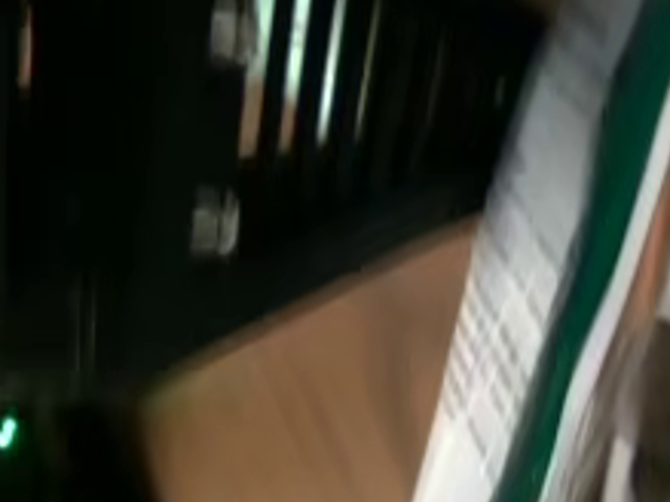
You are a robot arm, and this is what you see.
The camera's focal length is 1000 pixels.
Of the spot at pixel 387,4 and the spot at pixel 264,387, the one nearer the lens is the spot at pixel 387,4.
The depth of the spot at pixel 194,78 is 10.5 centimeters.
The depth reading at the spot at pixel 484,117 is 13.3 centimeters.
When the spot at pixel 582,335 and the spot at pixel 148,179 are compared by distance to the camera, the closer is the spot at pixel 148,179.
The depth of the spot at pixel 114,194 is 10.5 centimeters.
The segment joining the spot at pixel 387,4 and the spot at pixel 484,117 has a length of 2.4 centimeters.
